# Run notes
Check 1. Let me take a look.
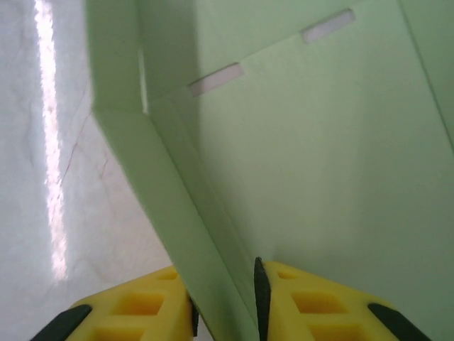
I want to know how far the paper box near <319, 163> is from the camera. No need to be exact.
105 mm

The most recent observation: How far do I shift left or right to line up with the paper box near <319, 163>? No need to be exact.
35 mm to the right

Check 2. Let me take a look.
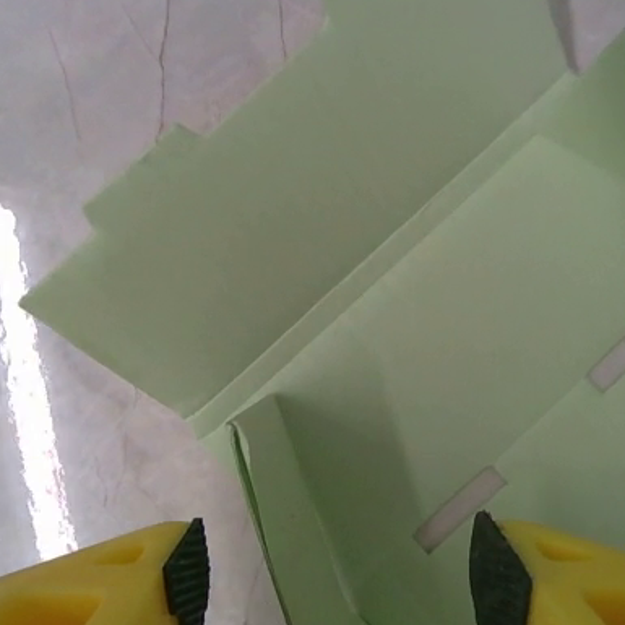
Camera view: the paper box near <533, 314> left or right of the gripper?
right

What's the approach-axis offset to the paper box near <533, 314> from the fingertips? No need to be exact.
42 mm

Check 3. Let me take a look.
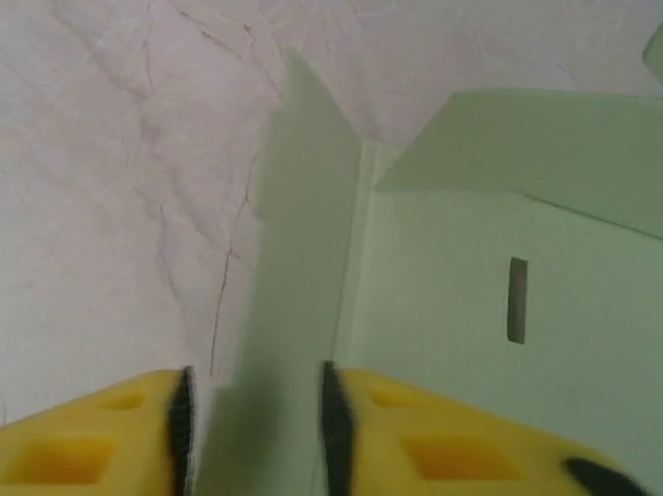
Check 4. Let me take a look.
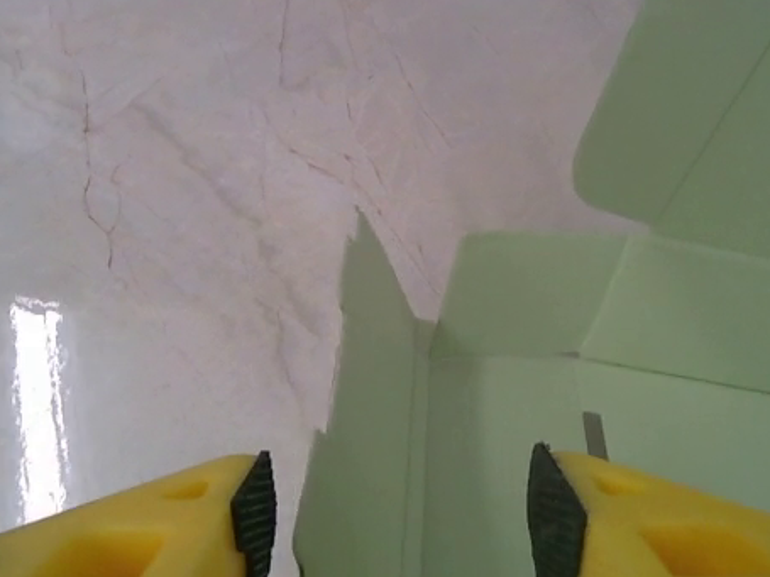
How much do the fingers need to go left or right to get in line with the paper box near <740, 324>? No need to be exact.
84 mm to the right

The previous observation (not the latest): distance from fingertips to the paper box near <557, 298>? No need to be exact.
95 mm

